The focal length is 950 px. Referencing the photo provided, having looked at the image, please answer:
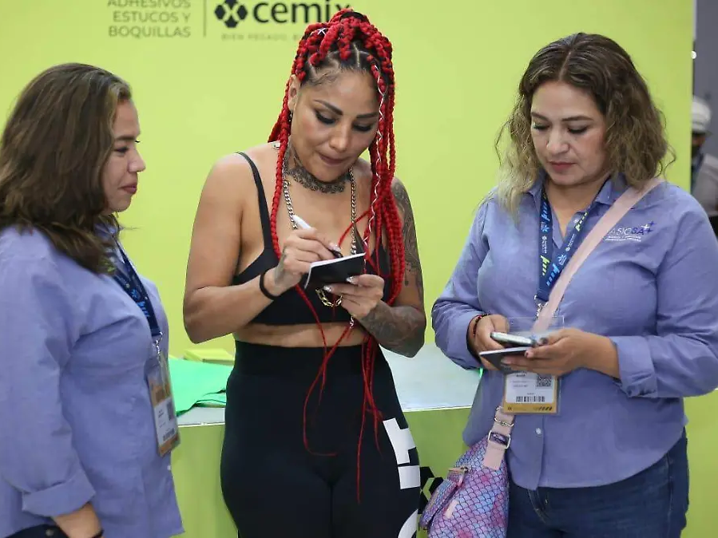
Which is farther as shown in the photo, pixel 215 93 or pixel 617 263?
pixel 215 93

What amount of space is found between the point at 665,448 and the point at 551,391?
248mm

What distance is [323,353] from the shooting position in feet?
6.08

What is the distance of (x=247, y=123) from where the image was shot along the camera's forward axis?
12.9 ft

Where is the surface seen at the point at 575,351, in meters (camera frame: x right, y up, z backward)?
(0.40, -0.15, -1.77)

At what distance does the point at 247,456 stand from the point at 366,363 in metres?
0.30

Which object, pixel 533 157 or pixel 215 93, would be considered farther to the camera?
pixel 215 93

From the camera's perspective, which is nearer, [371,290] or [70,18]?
[371,290]

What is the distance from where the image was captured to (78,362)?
1.56 metres

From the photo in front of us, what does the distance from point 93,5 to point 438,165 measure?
1.59m

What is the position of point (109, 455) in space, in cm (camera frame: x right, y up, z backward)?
(-43, -32, -161)

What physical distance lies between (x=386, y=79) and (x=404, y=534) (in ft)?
2.93

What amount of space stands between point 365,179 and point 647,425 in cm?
75

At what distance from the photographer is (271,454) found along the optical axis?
1.81 m

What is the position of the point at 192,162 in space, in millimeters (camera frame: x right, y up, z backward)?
(-686, 440, -3894)

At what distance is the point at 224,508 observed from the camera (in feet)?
7.81

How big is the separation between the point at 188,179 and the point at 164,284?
0.45 meters

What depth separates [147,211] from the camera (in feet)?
12.7

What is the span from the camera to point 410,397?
2.61 metres

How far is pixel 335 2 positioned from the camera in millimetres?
3975

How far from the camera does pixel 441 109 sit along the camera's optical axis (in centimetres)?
416
